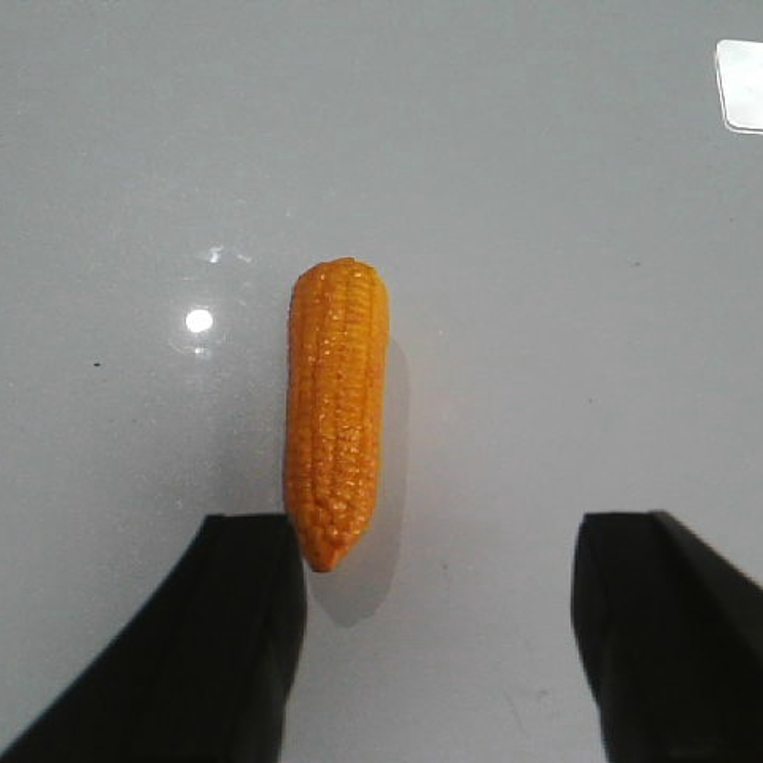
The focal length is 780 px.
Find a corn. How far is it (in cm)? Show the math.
Pixel: (337, 302)
Endpoints: (330, 570), (340, 260)
Span in the image = sqrt((340 - 330)^2 + (570 - 260)^2) = 310 px
Real span ≈ 13.3 cm
Depth = focal length * real span / span in the image = 780 * 13.3 / 310 = 33.5 cm
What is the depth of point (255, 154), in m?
0.430
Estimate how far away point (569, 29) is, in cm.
49.1
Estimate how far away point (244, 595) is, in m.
0.091
